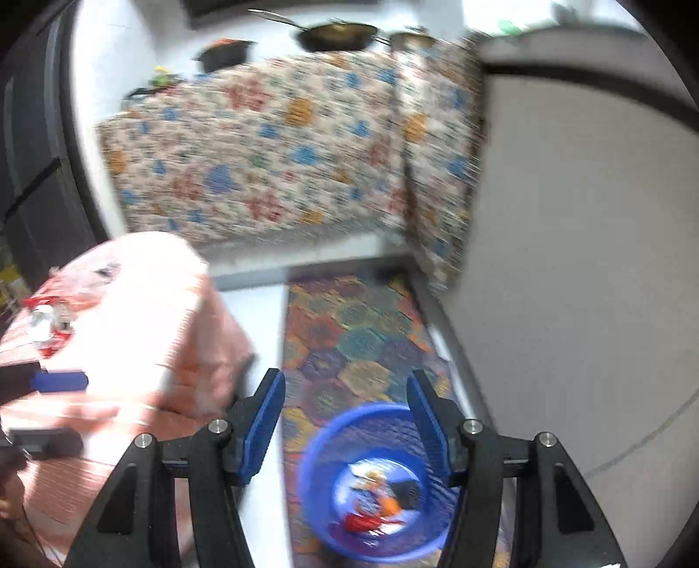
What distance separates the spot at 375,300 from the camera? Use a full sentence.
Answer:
In this image, the depth of the spot at 375,300 is roughly 93.1 centimeters.
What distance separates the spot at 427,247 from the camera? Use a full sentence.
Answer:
In this image, the depth of the spot at 427,247 is roughly 66.9 centimeters.
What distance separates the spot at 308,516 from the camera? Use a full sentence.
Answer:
In this image, the depth of the spot at 308,516 is roughly 26.7 centimeters.
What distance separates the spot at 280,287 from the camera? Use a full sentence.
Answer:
In this image, the depth of the spot at 280,287 is roughly 100.5 centimeters.
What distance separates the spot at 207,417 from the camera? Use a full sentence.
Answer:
In this image, the depth of the spot at 207,417 is roughly 36.2 centimeters.
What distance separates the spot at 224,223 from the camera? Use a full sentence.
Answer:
In this image, the depth of the spot at 224,223 is roughly 77.4 centimeters.
